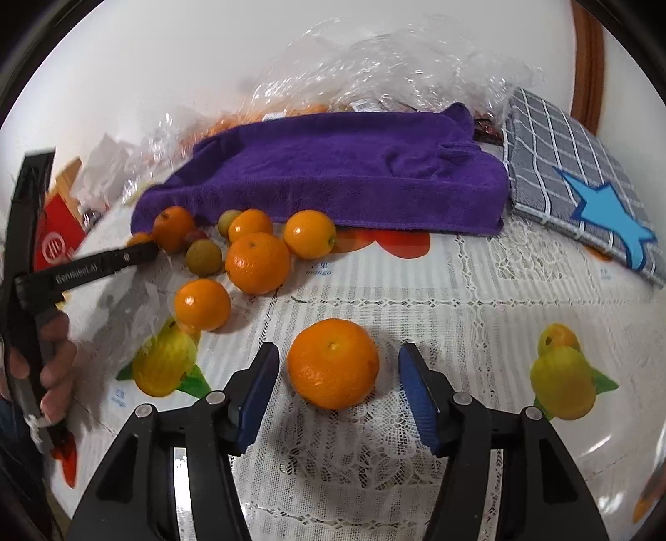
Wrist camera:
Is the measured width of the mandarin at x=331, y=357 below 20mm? No
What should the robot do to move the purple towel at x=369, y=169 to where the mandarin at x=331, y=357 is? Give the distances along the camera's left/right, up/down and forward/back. 33mm left; 142mm down; 137mm back
